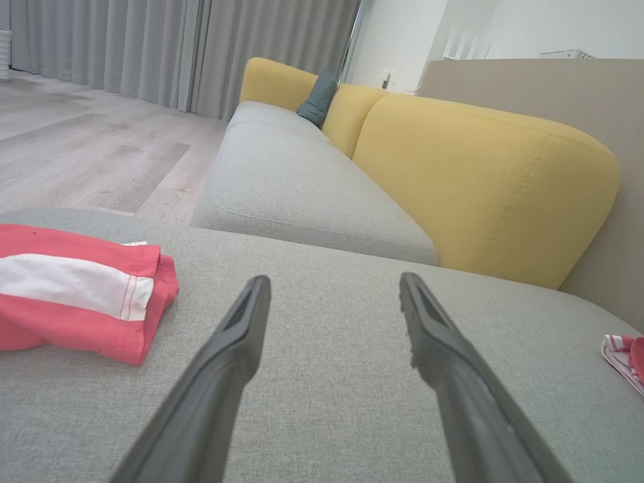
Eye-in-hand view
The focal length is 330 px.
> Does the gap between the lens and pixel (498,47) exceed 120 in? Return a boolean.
False
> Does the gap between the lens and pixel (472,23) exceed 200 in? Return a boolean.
False
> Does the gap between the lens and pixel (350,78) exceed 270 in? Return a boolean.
False
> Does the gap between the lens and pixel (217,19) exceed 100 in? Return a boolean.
True
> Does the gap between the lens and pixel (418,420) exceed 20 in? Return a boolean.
False
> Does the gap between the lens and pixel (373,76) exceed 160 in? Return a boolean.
False
